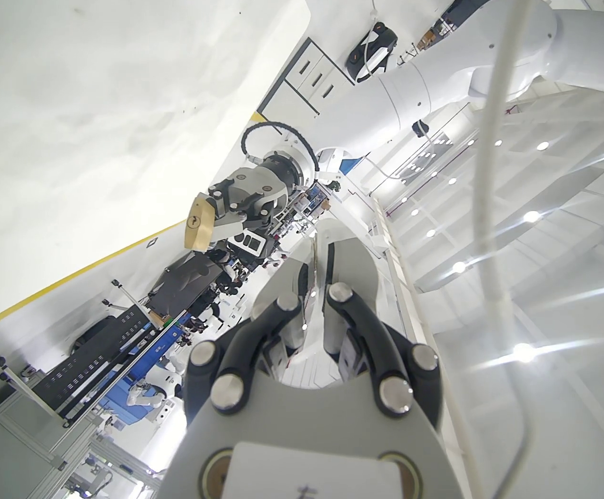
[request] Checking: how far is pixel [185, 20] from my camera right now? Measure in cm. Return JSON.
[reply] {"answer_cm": 23.8}
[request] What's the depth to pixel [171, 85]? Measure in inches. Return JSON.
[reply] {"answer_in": 11.6}
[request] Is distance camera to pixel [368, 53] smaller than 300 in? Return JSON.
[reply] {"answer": true}
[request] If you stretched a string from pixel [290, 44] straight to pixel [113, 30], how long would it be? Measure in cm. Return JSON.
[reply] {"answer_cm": 38.9}
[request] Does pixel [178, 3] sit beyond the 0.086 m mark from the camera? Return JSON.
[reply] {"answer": true}
